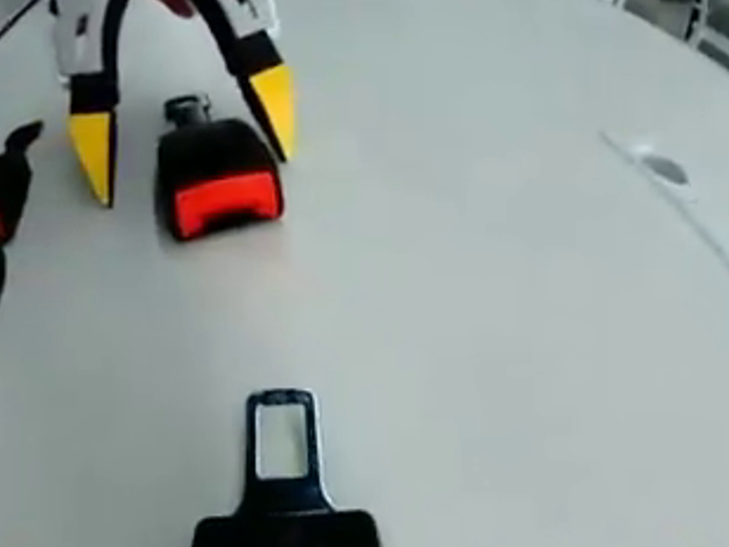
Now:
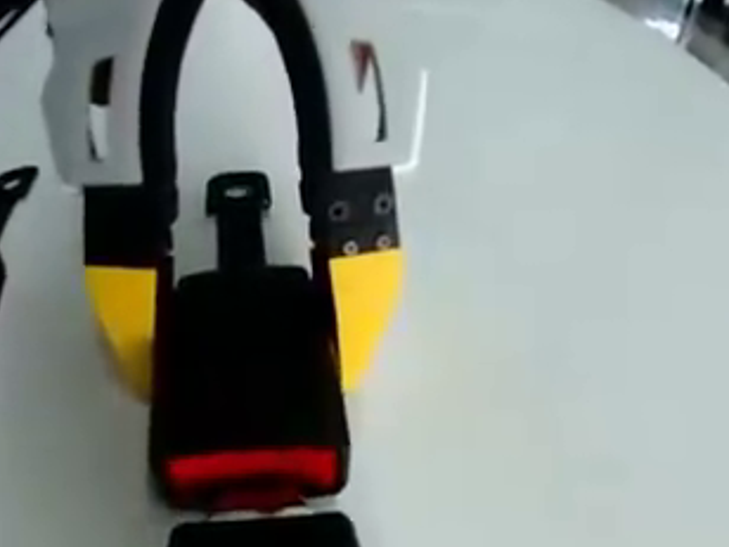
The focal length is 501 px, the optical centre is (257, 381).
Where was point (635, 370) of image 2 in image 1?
[488, 159]
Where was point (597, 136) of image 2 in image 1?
[469, 47]
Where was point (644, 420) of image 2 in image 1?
[498, 182]
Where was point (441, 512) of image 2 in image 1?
[340, 228]
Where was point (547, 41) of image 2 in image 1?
out of view
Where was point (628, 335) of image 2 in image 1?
[481, 143]
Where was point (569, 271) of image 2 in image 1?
[431, 116]
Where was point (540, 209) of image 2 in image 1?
[410, 89]
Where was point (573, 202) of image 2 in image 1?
[439, 83]
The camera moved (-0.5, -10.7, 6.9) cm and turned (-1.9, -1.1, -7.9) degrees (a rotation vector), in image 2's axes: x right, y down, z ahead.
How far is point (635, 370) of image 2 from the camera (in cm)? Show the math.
Same point in image 1: (488, 159)
Lens distortion: too large to triangulate
Estimated depth ≈ 16.1 cm
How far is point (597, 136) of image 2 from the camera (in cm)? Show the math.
Same point in image 1: (469, 47)
Lens distortion: too large to triangulate
Estimated depth ≈ 26.4 cm
